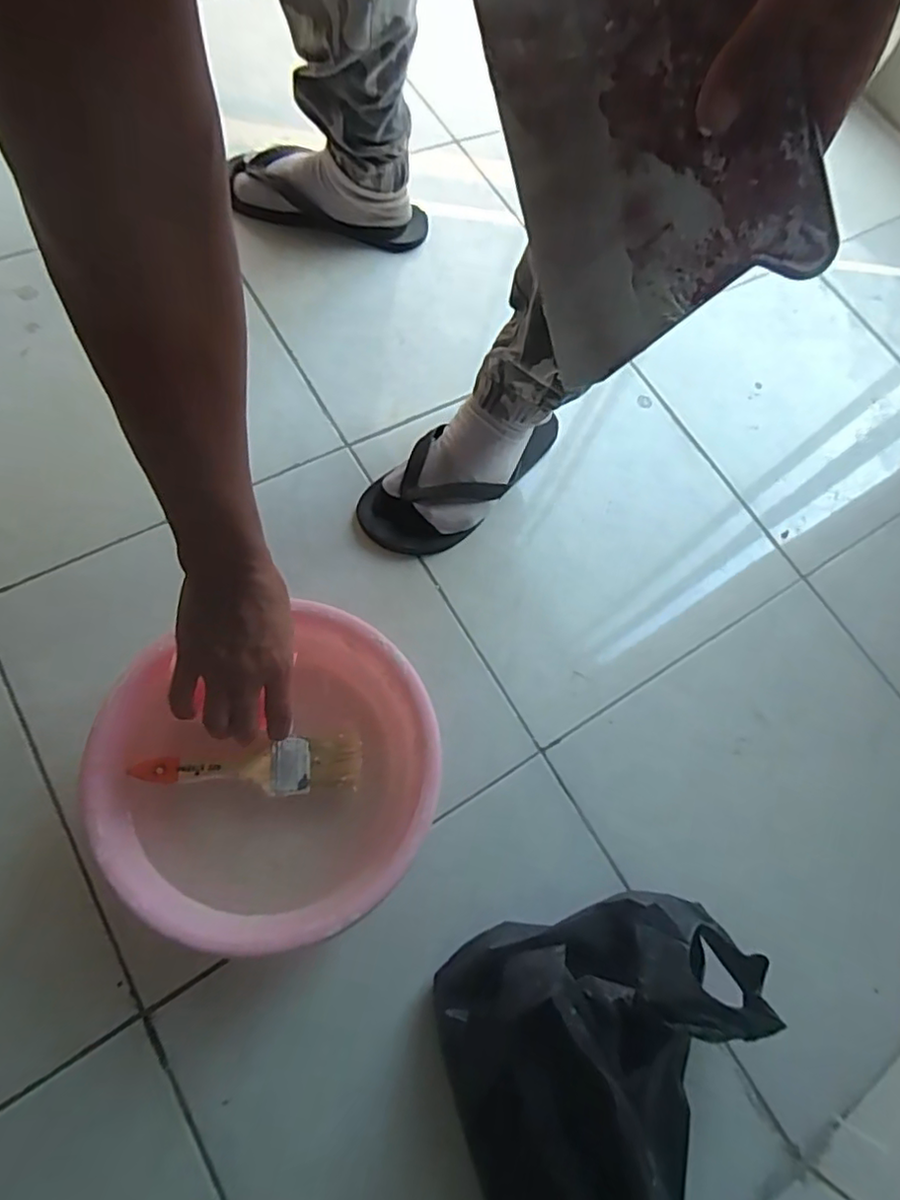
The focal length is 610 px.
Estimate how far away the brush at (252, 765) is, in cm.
51.9
